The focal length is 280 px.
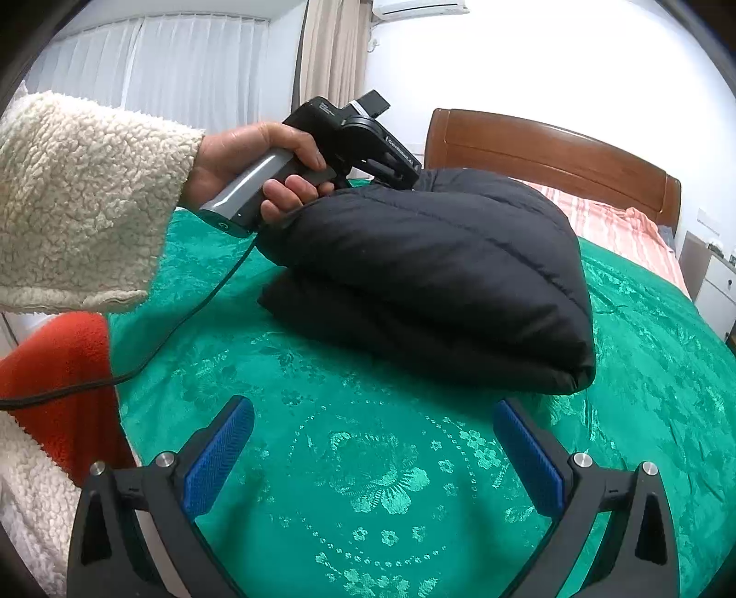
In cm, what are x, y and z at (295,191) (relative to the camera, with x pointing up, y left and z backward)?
(9.5, 5.6, -19.3)

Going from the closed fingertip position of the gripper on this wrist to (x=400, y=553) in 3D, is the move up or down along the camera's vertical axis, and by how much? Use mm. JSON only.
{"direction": "down", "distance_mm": 70}

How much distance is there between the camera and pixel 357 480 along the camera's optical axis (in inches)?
5.06

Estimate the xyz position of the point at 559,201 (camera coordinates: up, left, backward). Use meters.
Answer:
(0.640, -1.041, -1.211)

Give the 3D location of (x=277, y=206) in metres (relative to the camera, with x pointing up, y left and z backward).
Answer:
(0.080, 0.067, -0.186)

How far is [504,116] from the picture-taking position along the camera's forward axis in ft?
4.650

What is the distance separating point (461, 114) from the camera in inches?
63.27

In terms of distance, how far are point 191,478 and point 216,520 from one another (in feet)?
0.244

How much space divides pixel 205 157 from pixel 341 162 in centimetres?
11.1

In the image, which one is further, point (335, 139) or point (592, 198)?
point (592, 198)

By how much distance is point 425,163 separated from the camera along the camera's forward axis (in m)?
1.944

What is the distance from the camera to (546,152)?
1.323m

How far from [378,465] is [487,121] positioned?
215.3 centimetres

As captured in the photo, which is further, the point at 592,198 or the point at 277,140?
the point at 592,198

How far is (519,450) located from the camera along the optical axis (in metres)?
0.084

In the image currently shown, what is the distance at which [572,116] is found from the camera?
1135mm

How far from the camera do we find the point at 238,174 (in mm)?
174

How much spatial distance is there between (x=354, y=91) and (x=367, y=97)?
102.99 inches

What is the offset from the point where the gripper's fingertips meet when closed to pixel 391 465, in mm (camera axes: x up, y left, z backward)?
(-42, -10, -7)

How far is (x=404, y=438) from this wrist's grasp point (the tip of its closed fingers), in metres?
0.043

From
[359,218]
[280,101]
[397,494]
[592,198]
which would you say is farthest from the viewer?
[280,101]

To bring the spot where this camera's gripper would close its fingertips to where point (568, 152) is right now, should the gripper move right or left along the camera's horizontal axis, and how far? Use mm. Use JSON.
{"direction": "right", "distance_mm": 1248}

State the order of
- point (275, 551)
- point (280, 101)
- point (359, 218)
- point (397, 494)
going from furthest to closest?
1. point (280, 101)
2. point (359, 218)
3. point (397, 494)
4. point (275, 551)

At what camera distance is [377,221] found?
16.0 centimetres

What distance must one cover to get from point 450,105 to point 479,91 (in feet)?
0.901

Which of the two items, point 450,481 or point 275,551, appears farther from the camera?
point 450,481

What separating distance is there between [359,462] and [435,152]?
7.311ft
